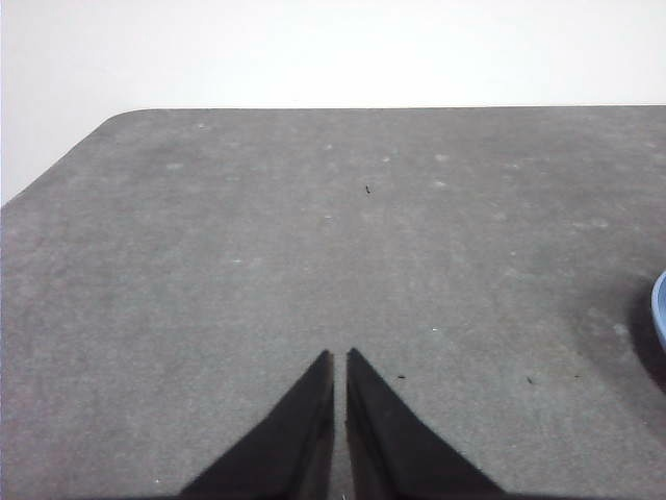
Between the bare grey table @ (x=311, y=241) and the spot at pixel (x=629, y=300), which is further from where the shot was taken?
the bare grey table @ (x=311, y=241)
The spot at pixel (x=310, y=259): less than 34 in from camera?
yep
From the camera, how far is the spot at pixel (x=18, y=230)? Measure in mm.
411 mm
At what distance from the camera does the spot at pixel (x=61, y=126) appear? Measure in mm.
696 mm
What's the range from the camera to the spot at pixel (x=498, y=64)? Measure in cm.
68.9 cm
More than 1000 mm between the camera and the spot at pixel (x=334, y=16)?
nope
